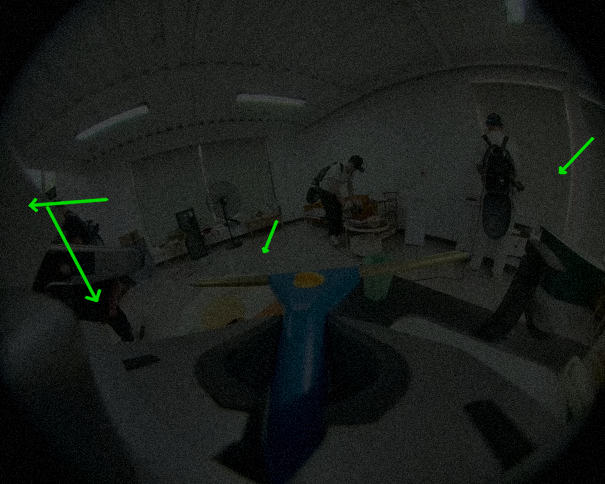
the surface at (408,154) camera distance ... 6.7 feet
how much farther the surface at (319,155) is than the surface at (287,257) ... 4.4 feet
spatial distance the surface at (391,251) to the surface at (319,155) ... 10.5 feet
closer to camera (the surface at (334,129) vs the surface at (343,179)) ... the surface at (343,179)
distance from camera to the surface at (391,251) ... 6.8 feet
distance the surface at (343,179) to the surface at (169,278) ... 11.7 feet
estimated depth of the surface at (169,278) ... 7.3 feet
